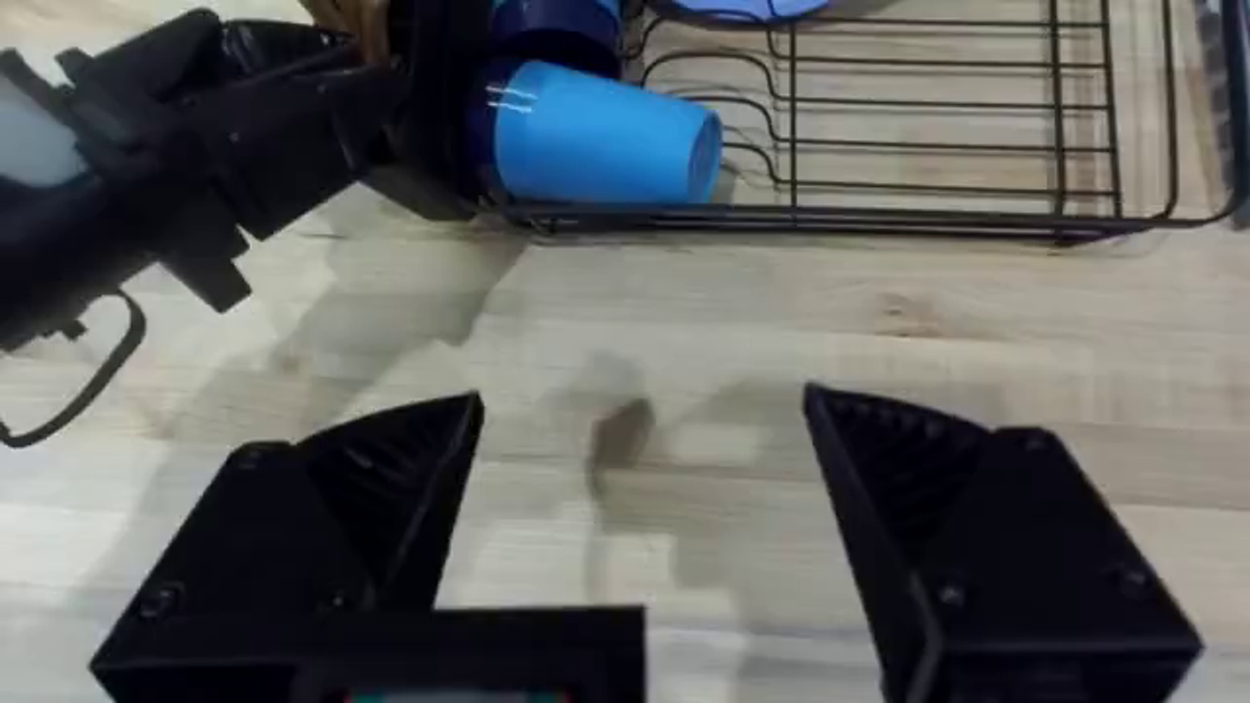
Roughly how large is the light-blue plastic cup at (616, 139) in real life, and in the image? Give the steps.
Actual size: about 12.9 cm
Endpoints: (470, 123), (719, 151)
Apparent size = sqrt((719 - 470)^2 + (151 - 123)^2) = 251 px
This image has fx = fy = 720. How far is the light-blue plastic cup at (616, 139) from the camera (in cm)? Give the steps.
Distance = focal length * actual size / apparent size = 720 * 12.9 / 251 = 37.0 cm
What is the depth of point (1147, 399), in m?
0.422
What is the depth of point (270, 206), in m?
0.254
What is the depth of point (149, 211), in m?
0.223
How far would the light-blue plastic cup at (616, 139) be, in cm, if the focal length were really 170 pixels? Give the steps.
Distance = focal length * actual size / apparent size = 170 * 12.9 / 251 = 8.7 cm
